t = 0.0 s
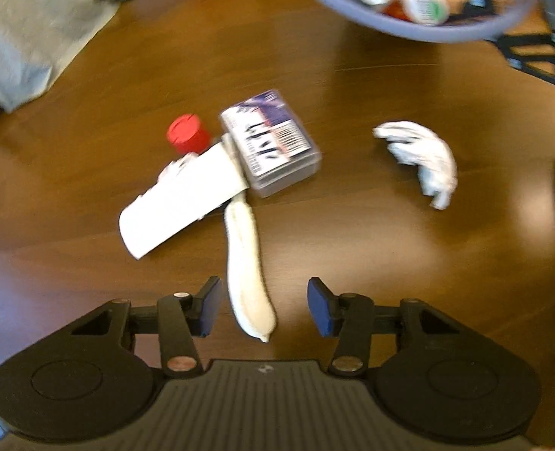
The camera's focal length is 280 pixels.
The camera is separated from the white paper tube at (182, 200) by 21 centimetres.
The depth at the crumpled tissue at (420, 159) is 17 centimetres.
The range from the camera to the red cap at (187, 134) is 22 centimetres.
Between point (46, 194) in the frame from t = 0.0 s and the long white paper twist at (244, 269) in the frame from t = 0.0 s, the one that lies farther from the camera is point (46, 194) in the frame from t = 0.0 s.
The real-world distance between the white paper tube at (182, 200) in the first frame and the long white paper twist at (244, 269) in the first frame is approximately 7 centimetres.
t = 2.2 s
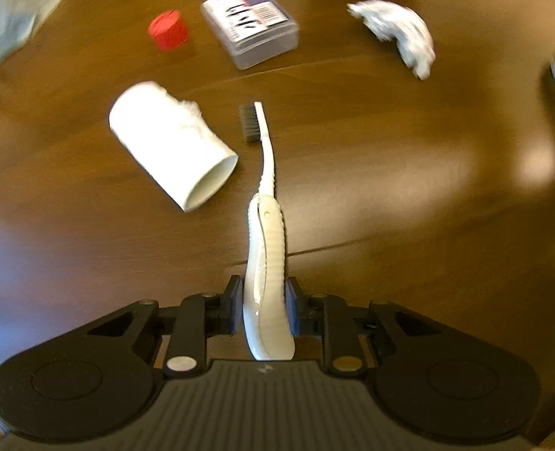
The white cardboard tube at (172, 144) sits 16 centimetres from the camera.
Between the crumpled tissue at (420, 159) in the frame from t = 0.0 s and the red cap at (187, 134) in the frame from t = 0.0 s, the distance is 19 centimetres.
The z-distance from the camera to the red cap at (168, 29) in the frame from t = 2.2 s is 18 centimetres.
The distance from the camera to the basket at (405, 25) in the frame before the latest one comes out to 14 centimetres.
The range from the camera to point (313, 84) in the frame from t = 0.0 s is 24 centimetres.
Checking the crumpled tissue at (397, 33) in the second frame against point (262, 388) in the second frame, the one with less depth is point (262, 388) in the second frame.
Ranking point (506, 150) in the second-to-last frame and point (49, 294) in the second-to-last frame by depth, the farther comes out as point (49, 294) in the second-to-last frame.
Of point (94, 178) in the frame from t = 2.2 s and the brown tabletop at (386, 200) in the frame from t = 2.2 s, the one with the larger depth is point (94, 178) in the frame from t = 2.2 s.
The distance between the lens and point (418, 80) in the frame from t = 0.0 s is 22 centimetres.
